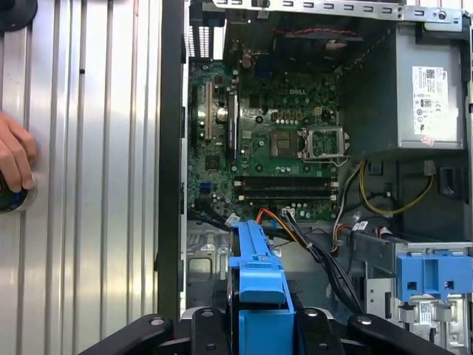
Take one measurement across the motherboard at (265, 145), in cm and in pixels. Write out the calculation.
Real size ≈ 20.6 cm
Opposite edges: (263, 206), (269, 75)
Size in pixels = √((269 − 263)² + (206 − 75)²) = 131 px
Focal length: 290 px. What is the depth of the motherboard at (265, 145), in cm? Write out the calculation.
Distance from the camera = focal length × real size / size in pixels = 290 × 20.6 / 131 = 45.6 cm
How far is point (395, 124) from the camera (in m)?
0.329
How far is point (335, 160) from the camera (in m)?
0.453
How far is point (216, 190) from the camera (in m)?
0.444
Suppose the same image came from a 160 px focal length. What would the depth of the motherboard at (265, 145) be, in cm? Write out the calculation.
Distance from the camera = focal length × real size / size in pixels = 160 × 20.6 / 131 = 25.2 cm
